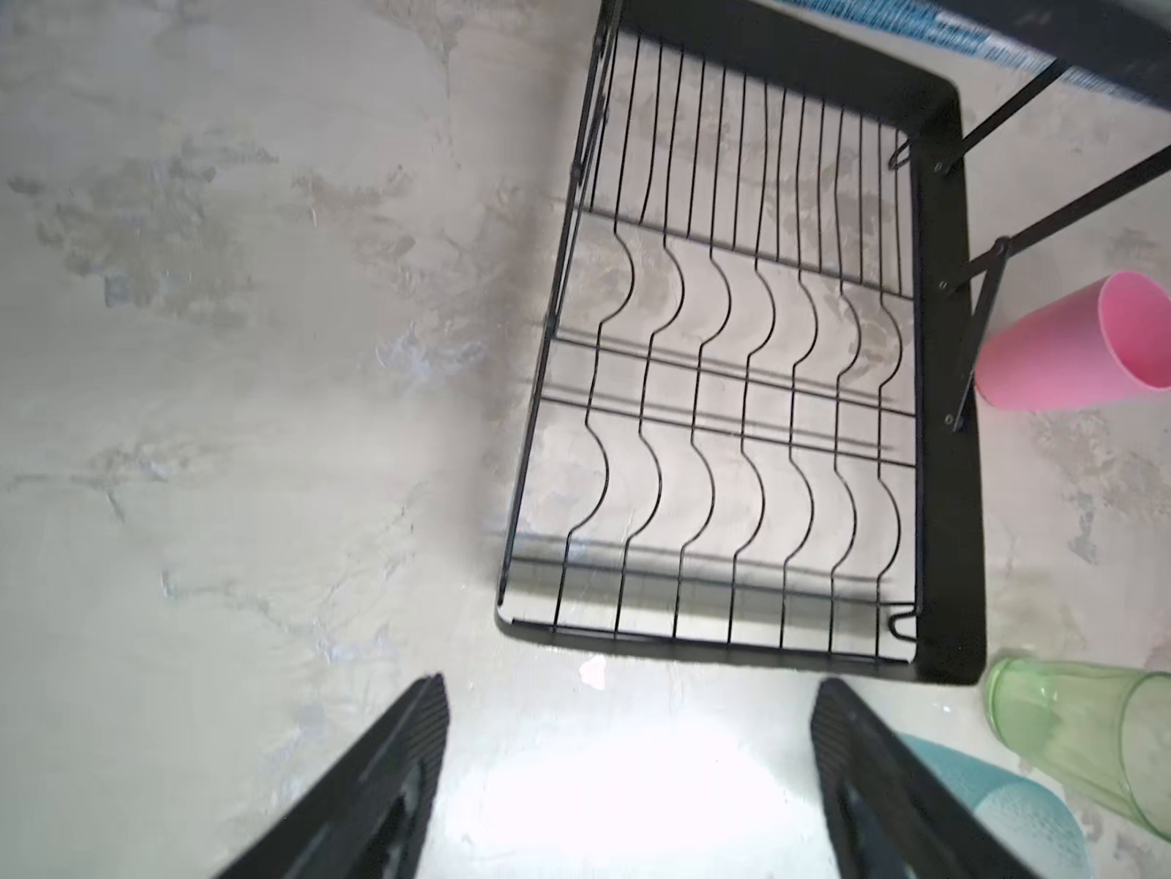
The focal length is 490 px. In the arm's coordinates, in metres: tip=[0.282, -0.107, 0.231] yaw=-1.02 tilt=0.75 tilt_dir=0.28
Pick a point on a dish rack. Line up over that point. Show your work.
Dish rack: pixel (746, 510)
Spot straight below the gripper: (537, 609)
Error right in the image ≈ 0.138 m
Error up in the image ≈ 0.057 m
Image right, in the arm's axes = (cos(yaw), sin(yaw)) = (cos(-1.02), sin(-1.02)) = (0.523, -0.852)
Image up, in the arm's axes = (-sin(yaw), cos(yaw)) = (0.852, 0.523)
Move = error right × image right + error up × image up = 0.138 × (0.523, -0.852) + 0.057 × (0.852, 0.523) = (0.121, -0.088) m
New position = tip + move = (0.282, -0.107) + (0.121, -0.088) = (0.403, -0.195) m
Length of the move = √(0.121² + (-0.088)²) = 0.150 m
Lined up to begin with (within 0.02 m)? 0.150 ≥ 0.02, so no
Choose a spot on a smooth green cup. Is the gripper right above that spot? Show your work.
Smooth green cup: pixel (1117, 730)
Spot straight below the gripper: (537, 609)
Error right in the image ≈ 0.317 m
Error up in the image ≈ -0.062 m
Image right, in the arm's axes = (cos(yaw), sin(yaw)) = (cos(-1.02), sin(-1.02)) = (0.523, -0.852)
Image up, in the arm's axes = (-sin(yaw), cos(yaw)) = (0.852, 0.523)
Move = error right × image right + error up × image up = 0.317 × (0.523, -0.852) + (-0.062) × (0.852, 0.523) = (0.113, -0.303) m
New position = tip + move = (0.282, -0.107) + (0.113, -0.303) = (0.395, -0.410) m
Length of the move = √(0.113² + (-0.303)²) = 0.323 m
Lined up (within 0.02 m)? 0.323 ≥ 0.02, so no
